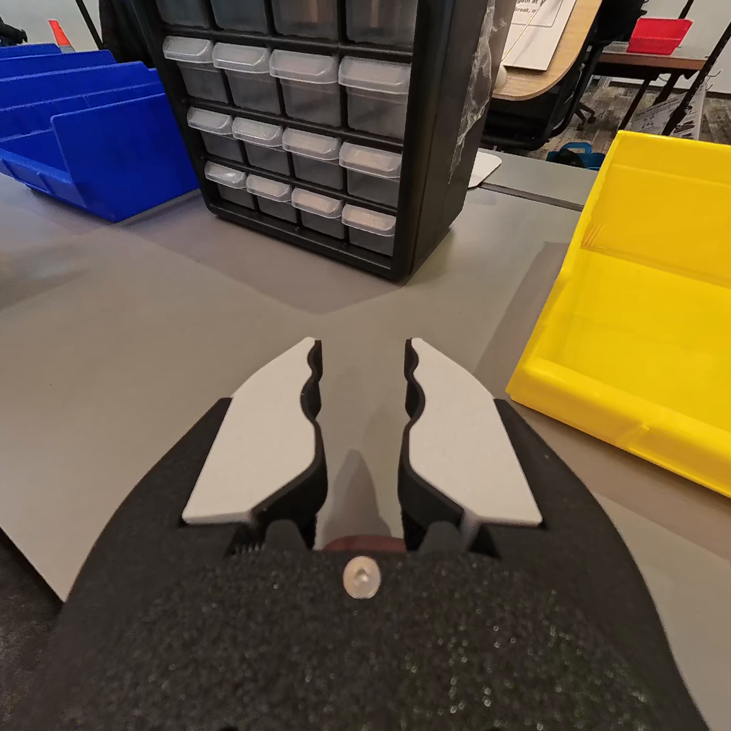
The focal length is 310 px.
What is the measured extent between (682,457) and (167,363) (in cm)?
32.2

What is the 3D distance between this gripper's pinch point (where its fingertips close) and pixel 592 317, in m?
0.243

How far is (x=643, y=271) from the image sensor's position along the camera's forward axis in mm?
321

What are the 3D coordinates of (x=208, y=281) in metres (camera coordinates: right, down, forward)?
(-0.152, -0.081, 0.297)

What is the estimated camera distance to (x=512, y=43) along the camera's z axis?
1.089 ft

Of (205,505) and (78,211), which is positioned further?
(78,211)

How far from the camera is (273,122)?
0.262 meters

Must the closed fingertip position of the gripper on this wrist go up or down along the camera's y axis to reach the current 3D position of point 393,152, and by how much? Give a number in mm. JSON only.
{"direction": "up", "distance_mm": 148}

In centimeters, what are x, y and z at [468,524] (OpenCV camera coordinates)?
(2.1, 3.2, 6.2)

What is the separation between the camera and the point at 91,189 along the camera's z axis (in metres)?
0.327

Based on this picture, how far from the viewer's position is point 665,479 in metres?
0.184

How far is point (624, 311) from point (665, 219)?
0.374 feet

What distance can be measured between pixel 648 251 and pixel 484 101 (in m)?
0.234

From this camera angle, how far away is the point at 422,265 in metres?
0.323

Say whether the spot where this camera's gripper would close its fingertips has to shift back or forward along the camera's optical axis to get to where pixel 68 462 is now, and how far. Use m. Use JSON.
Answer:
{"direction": "forward", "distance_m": 0.039}

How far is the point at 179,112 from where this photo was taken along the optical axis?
0.293 m

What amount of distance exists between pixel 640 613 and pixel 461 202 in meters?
0.383

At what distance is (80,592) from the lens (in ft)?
0.166

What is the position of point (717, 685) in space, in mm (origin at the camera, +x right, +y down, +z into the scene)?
(148, 134, 129)

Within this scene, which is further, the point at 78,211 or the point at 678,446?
the point at 78,211

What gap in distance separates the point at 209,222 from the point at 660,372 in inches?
18.50

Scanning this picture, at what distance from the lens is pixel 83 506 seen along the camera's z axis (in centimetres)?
16.7

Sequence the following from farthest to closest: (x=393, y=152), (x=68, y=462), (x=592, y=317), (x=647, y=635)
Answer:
(x=592, y=317), (x=393, y=152), (x=68, y=462), (x=647, y=635)

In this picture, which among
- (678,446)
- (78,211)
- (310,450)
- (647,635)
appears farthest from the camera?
(78,211)

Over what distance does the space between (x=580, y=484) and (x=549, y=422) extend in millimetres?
159

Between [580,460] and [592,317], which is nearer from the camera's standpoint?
[580,460]

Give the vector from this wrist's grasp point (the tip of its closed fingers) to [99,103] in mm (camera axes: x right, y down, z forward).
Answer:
(-386, -371, 303)
